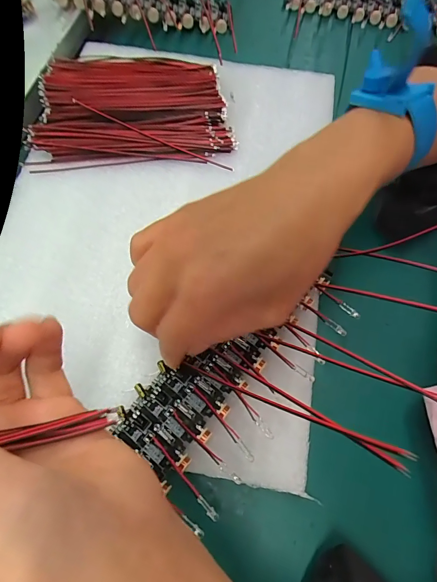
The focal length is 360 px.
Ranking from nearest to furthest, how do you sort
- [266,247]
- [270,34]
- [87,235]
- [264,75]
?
[266,247] < [87,235] < [264,75] < [270,34]

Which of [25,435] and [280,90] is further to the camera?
[280,90]

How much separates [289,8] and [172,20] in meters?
0.114

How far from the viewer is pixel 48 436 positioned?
12.6 centimetres

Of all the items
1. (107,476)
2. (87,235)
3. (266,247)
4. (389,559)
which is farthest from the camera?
(87,235)

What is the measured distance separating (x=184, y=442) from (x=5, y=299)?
0.139 metres

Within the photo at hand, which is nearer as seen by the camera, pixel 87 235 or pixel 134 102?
pixel 87 235

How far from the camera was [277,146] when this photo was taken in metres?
0.269

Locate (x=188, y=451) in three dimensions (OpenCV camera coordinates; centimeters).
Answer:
(-1.5, 8.1, 17.9)

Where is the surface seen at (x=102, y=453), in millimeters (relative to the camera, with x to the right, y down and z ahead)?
(-41, 57, 125)

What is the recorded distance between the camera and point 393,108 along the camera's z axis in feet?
0.539

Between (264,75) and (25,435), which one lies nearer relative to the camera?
(25,435)

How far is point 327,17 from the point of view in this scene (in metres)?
0.351

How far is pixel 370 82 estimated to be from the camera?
0.171 meters

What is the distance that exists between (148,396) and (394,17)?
0.415 m

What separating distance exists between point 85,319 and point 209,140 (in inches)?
6.14

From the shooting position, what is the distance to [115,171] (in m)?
0.257

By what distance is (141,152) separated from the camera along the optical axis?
26.0cm

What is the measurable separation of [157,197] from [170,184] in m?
0.014

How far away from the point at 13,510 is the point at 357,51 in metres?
0.422

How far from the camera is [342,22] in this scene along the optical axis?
13.73 inches

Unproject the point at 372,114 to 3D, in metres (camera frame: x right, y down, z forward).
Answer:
(0.074, -0.084, 0.170)

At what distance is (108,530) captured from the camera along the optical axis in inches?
3.82
